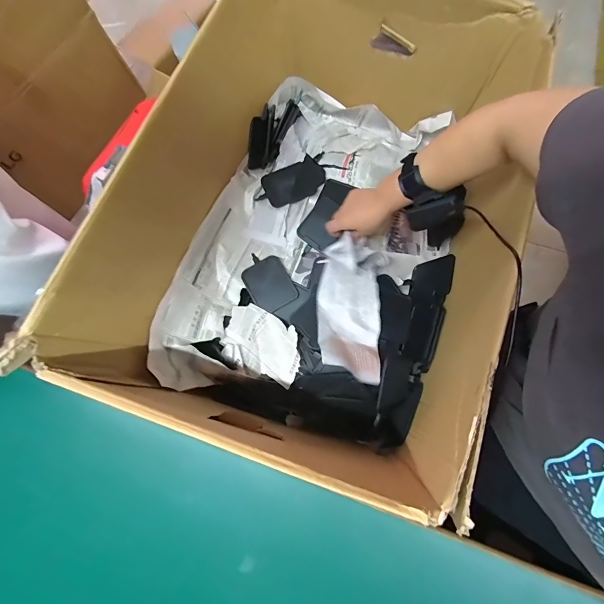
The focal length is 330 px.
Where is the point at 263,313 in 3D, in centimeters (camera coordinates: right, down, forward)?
(-6.7, 1.6, 62.7)

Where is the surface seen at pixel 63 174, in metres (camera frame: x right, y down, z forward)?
(-0.769, -0.425, 1.118)

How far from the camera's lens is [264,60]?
0.576 metres

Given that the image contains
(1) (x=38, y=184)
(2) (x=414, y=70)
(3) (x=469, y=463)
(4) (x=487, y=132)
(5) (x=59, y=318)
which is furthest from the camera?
(1) (x=38, y=184)

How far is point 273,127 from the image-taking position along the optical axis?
2.241 ft

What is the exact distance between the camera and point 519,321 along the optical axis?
0.364 metres

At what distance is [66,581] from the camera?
14.64 inches

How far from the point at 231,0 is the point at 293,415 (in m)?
0.631

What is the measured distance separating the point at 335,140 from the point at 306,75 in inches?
5.31

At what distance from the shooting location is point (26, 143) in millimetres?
1018

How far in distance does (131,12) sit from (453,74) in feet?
6.992

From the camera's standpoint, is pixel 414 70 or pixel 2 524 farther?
pixel 414 70

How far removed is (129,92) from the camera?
1143mm

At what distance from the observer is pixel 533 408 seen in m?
0.254

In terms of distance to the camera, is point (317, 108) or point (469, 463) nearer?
point (469, 463)

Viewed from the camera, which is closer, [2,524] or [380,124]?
[2,524]

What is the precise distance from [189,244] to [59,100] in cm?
85.4

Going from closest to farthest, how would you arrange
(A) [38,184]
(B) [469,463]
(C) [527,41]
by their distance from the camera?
1. (B) [469,463]
2. (C) [527,41]
3. (A) [38,184]

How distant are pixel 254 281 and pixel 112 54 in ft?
3.372

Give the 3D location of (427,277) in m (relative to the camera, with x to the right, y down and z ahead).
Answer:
(0.241, -0.049, 0.610)

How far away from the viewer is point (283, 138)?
0.669 m

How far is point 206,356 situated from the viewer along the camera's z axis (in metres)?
0.562

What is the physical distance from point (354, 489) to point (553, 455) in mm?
155
